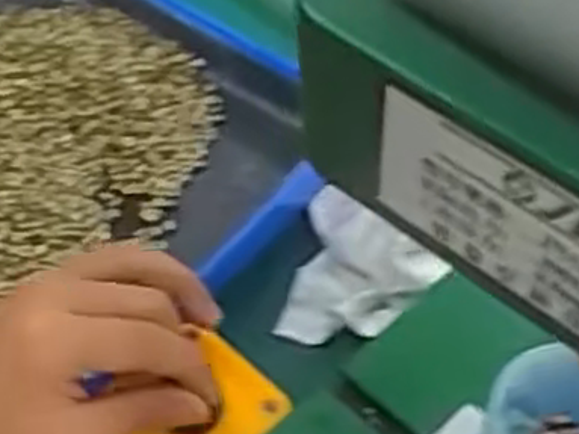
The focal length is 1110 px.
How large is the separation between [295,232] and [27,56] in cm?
19.9

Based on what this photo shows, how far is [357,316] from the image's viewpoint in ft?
1.83

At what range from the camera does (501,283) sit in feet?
0.70

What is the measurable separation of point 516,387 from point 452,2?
0.678 feet

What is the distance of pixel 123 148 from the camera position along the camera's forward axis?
0.63 m

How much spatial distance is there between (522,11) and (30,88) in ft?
1.66

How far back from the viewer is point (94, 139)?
631mm

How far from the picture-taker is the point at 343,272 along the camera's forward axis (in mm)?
587

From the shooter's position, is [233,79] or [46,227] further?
[233,79]

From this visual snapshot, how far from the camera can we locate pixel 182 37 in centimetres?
67.6

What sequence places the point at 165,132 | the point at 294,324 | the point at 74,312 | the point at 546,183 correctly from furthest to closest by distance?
the point at 165,132, the point at 294,324, the point at 74,312, the point at 546,183

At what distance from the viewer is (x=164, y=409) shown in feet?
1.45

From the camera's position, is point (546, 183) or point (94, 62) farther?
point (94, 62)

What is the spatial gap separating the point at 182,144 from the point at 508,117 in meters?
0.45

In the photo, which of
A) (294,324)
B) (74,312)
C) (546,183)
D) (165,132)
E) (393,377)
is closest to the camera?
(546,183)

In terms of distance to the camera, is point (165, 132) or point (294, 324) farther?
point (165, 132)

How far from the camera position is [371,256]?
593 millimetres

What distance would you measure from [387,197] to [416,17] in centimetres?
3.9

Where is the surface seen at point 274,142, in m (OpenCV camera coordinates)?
(-0.009, -0.042, 0.636)

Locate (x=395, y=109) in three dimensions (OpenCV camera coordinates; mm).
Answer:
(19, -19, 204)

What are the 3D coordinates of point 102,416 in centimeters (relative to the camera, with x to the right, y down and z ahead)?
(-7.5, 8.0, 44.1)

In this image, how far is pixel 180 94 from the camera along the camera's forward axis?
0.65 metres

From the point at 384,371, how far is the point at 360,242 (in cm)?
10.9
